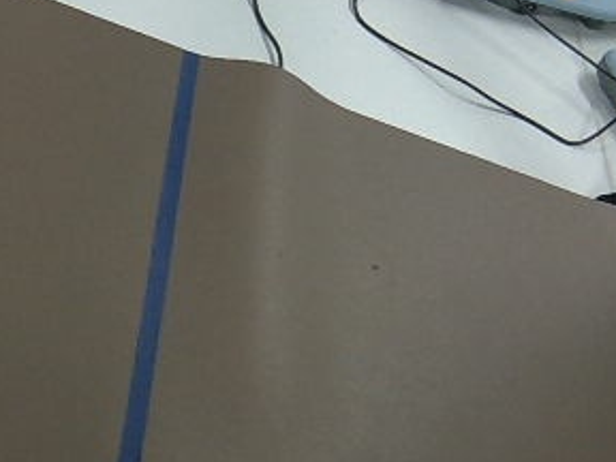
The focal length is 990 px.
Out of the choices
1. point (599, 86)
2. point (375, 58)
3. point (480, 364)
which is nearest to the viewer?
point (480, 364)

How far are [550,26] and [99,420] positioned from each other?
2.308 feet

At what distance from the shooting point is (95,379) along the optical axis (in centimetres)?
42.8

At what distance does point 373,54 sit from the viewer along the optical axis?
0.85 meters

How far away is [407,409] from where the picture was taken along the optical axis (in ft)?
1.64

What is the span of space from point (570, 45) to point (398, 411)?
1.913 feet

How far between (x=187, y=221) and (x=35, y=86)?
0.355ft

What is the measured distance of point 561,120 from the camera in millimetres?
908

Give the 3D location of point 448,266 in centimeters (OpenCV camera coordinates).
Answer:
(7.7, 2.0, 57.3)

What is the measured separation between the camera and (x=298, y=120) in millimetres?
587

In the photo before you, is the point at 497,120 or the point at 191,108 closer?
the point at 191,108

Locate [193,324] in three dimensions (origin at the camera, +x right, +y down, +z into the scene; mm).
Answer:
(-54, 44, 470)

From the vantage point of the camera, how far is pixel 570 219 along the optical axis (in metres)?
0.65

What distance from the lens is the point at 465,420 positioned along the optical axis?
20.18 inches

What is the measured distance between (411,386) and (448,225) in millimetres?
119

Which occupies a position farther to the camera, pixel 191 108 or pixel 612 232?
pixel 612 232

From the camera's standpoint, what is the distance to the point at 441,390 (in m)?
0.52

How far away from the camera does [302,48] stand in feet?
2.66

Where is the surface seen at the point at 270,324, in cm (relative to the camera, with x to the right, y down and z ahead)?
(-1.9, 4.6, 49.1)

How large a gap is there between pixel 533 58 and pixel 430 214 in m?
0.41

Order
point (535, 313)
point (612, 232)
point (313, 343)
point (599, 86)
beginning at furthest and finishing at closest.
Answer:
point (599, 86) → point (612, 232) → point (535, 313) → point (313, 343)

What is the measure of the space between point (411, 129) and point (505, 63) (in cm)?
16.0
